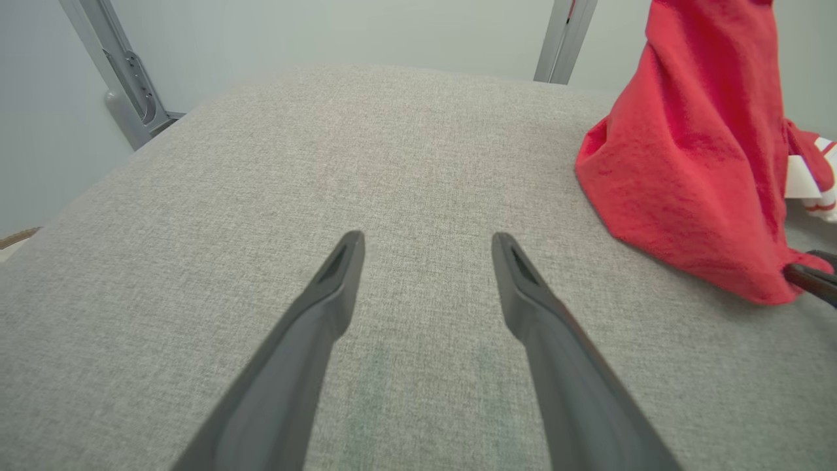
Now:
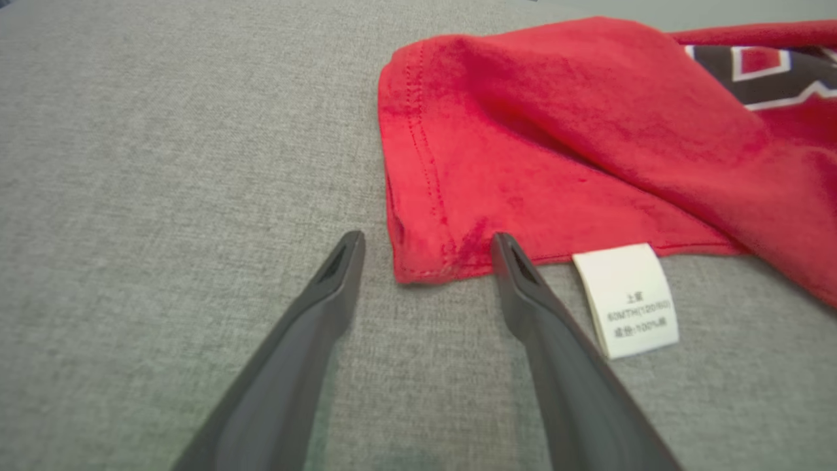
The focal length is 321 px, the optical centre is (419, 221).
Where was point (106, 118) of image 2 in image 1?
[314, 180]
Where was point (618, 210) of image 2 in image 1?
[620, 232]
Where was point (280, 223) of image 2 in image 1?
[421, 236]
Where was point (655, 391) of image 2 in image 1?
[642, 332]
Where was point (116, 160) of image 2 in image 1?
[327, 203]
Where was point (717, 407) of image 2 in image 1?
[684, 344]
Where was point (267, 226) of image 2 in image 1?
[415, 238]
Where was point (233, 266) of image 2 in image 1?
[401, 257]
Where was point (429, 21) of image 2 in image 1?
[490, 112]
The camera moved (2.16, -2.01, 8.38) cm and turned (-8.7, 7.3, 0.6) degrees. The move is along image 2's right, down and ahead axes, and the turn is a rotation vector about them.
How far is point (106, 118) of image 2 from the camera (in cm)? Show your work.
Match in image 1: (314, 180)
Lens distortion: too large to triangulate
Depth by eye ≈ 11.9 cm
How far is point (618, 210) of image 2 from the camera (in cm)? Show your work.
Match in image 1: (620, 232)
Lens distortion: small
Without the rotation = (620, 232) rotated by (8.7, -7.3, -0.6) degrees = (568, 182)
Shift in x = 568 - 618 = -50 px
Pixels from centre = 568 - 419 = 149 px
Depth = (focal length · move right - pixels from centre · move ahead) / shift = (321 · 2.16 - 149 · 8.38) / (-50) = (693.36 - 1248.62) / (-50) = -555.26 / (-50) = 11.1 cm
